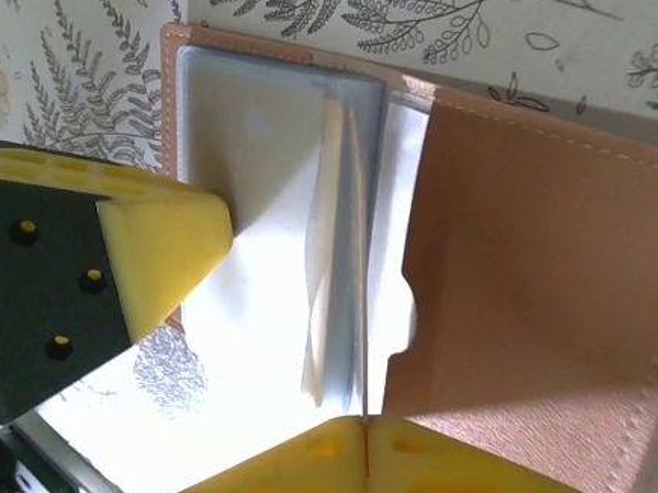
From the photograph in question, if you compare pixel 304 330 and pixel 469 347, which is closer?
pixel 469 347

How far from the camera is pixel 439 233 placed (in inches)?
5.06

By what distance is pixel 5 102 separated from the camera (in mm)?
276

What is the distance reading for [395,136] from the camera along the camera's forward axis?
13.1 cm

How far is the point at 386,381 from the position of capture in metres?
0.149

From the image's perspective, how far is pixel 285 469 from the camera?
75mm

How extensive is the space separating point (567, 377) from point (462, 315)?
0.082 ft

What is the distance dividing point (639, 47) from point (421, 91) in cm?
4.4

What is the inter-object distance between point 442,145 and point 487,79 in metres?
0.016

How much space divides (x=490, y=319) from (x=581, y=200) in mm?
33

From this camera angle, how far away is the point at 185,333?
22.4 cm

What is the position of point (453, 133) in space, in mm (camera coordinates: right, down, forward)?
(26, -24, 122)

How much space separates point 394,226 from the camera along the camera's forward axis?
0.444 feet

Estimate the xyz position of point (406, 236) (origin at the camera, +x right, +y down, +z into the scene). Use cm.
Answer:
(1.8, -0.2, 13.4)

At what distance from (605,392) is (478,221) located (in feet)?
0.137

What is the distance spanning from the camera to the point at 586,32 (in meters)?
0.104

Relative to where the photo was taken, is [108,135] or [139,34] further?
[108,135]

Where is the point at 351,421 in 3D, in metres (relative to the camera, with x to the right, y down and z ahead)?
(0.003, 0.026, 0.089)

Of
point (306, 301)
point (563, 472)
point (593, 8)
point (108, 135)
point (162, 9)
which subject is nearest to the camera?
point (593, 8)

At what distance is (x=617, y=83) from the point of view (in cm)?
10.3

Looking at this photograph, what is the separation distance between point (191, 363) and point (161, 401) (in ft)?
0.125

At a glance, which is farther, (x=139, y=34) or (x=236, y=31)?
(x=139, y=34)

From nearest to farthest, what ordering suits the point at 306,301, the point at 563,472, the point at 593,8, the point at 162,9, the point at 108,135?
the point at 593,8, the point at 563,472, the point at 306,301, the point at 162,9, the point at 108,135
